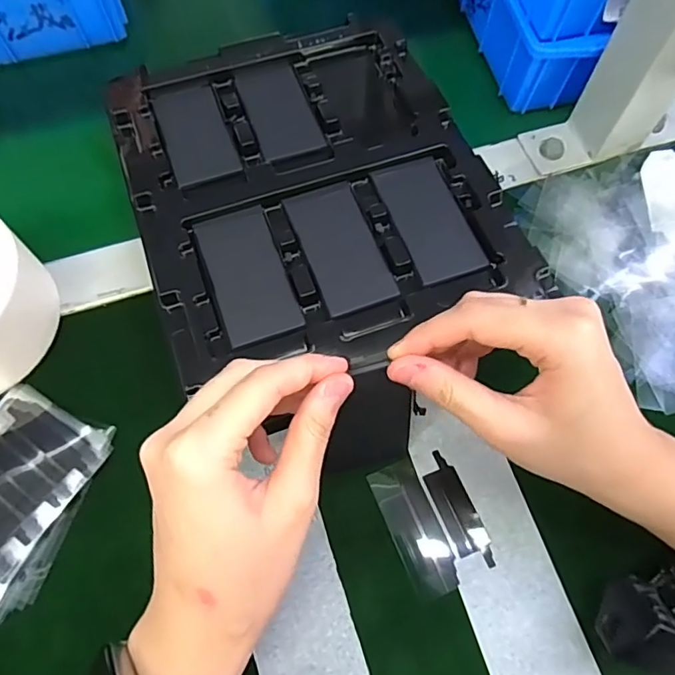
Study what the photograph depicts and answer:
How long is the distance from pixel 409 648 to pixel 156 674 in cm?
12.7

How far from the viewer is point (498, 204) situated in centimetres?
34.3

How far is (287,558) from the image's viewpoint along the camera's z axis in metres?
0.206

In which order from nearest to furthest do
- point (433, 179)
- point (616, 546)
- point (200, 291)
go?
point (616, 546) → point (200, 291) → point (433, 179)

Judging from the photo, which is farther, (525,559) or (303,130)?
(303,130)

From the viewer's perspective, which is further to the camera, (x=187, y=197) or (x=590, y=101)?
(x=590, y=101)

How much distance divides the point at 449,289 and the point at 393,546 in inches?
5.80

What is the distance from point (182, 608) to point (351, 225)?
0.749ft

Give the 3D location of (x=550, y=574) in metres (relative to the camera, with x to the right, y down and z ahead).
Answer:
(0.111, 0.124, 0.278)

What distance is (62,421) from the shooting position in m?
0.310

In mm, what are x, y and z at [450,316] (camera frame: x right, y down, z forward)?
(46, -9, 217)

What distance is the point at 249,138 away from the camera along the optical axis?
36.1 centimetres

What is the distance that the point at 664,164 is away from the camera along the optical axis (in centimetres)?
39.0

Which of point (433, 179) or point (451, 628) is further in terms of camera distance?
point (433, 179)

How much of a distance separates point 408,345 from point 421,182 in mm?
161

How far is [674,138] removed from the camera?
0.401 m

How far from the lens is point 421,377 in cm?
22.2

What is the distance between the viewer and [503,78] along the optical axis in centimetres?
41.0

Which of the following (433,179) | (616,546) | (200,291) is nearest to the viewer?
(616,546)

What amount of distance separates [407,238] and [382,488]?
0.150m

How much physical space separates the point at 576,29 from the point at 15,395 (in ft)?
1.398

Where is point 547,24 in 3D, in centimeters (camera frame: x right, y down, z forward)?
(13.7, -20.4, 34.8)

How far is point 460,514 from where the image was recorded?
29.1 centimetres
